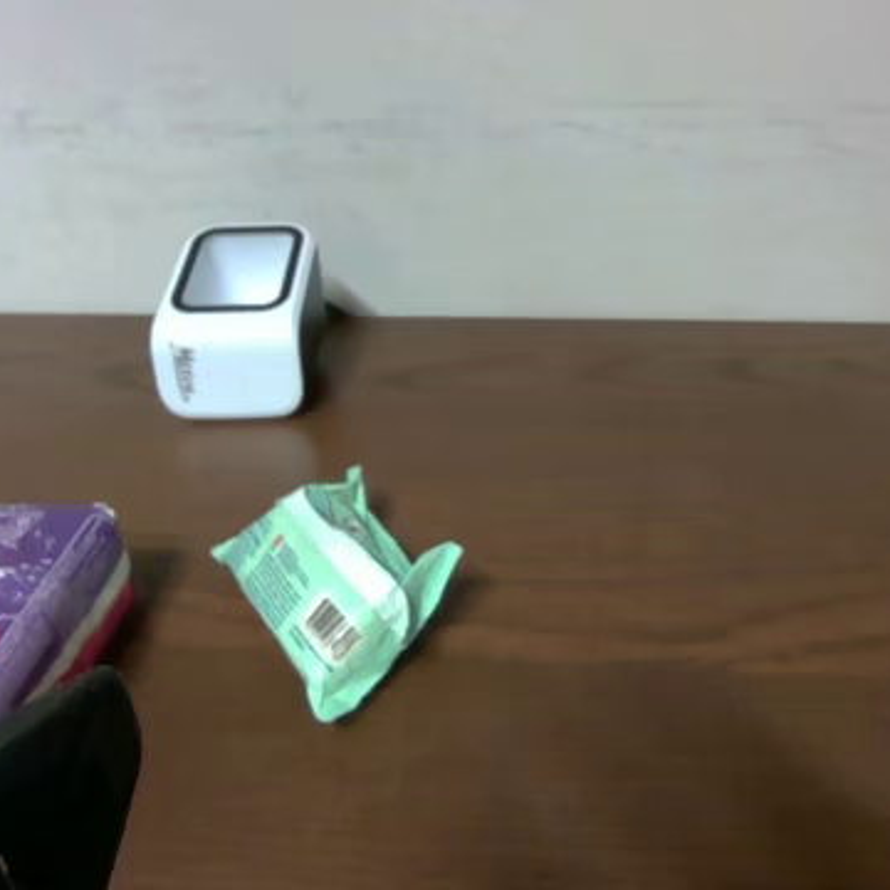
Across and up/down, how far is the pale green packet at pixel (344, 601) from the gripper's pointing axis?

left 2.7 in / down 4.4 in

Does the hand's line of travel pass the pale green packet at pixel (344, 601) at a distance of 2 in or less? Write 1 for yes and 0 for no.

0

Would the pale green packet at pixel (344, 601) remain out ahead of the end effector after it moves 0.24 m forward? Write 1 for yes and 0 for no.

0

